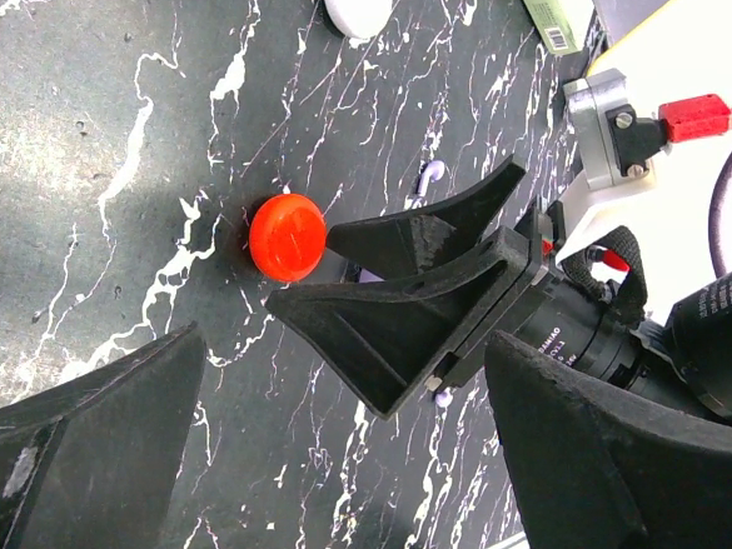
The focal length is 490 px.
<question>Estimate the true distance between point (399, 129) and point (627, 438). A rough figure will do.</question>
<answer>In the real scene, point (399, 129) and point (627, 438) are separated by 12 inches, point to point.</answer>
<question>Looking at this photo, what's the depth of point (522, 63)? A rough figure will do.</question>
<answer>The camera depth at point (522, 63) is 19 inches.</answer>
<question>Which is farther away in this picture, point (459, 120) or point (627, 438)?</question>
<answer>Of point (459, 120) and point (627, 438), the camera is farther from point (459, 120).</answer>
